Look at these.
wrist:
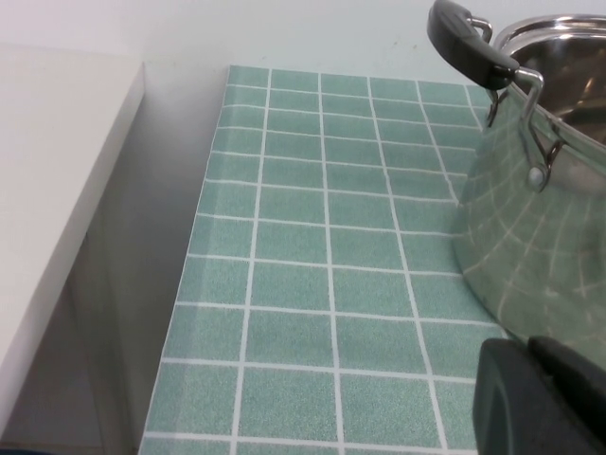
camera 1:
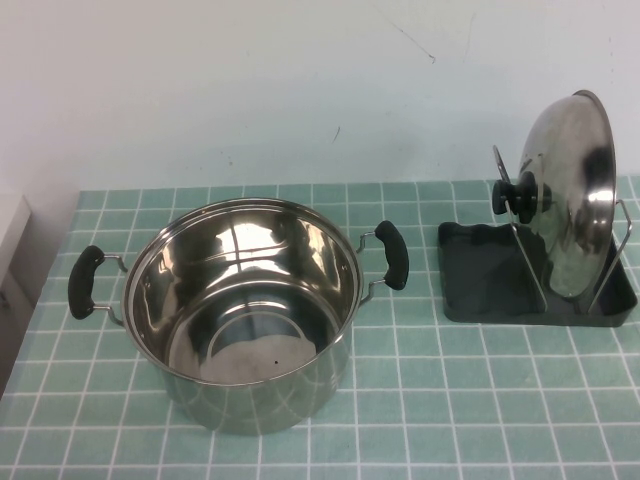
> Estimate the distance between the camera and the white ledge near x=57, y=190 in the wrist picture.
The white ledge near x=57, y=190 in the wrist picture appears at a camera distance of 38.5 centimetres.
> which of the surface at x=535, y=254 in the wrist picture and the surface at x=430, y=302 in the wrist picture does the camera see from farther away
Of the surface at x=535, y=254 in the wrist picture and the surface at x=430, y=302 in the wrist picture, the one sitting further away is the surface at x=430, y=302 in the wrist picture.
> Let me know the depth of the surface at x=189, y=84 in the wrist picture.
The surface at x=189, y=84 in the wrist picture lies at roughly 56.4 centimetres from the camera.
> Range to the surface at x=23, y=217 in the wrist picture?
From where the picture was taken, the surface at x=23, y=217 in the wrist picture is about 36.1 centimetres away.
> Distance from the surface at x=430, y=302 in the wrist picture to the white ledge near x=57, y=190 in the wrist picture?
The straight-line distance between the white ledge near x=57, y=190 in the wrist picture and the surface at x=430, y=302 in the wrist picture is 25.3 centimetres.
